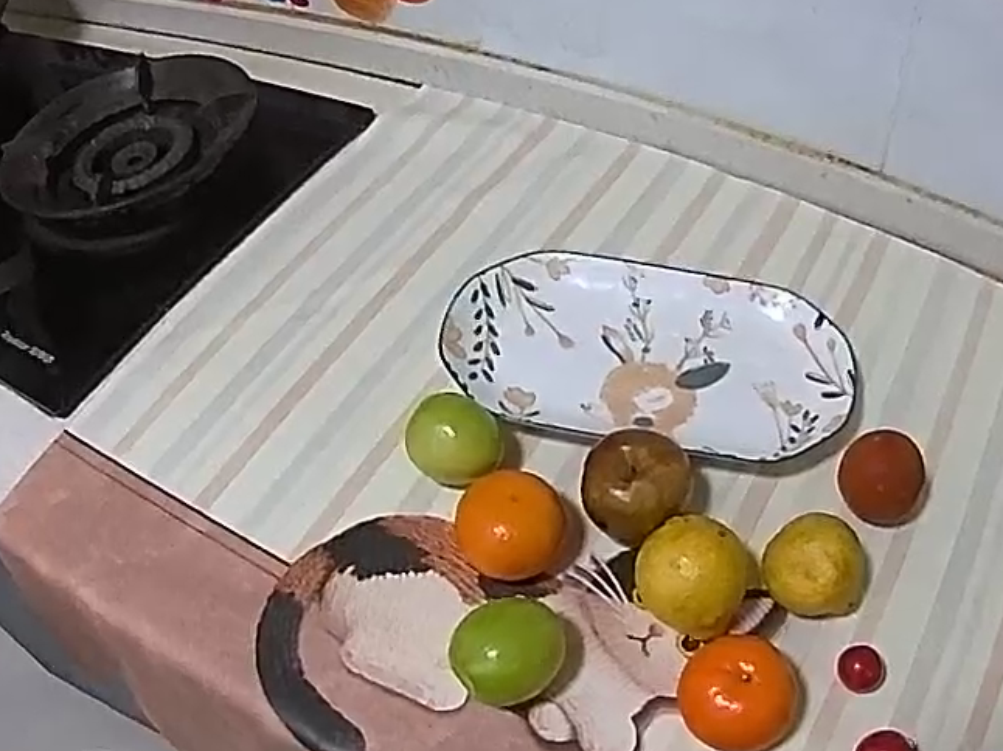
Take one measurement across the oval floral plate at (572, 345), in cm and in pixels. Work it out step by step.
True span ≈ 28.1 cm
Opposite edges: (443, 321), (855, 389)
Span in the image = √((855 − 443)² + (389 − 321)²) = 418 px
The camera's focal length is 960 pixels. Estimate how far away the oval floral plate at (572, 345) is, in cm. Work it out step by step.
Depth = focal length × true span / span in the image = 960 × 28.1 / 418 = 64.5 cm
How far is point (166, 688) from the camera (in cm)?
57.6
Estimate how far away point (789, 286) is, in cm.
69.3
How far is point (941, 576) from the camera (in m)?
0.554
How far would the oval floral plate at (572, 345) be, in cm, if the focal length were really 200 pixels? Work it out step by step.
Depth = focal length × true span / span in the image = 200 × 28.1 / 418 = 13.4 cm
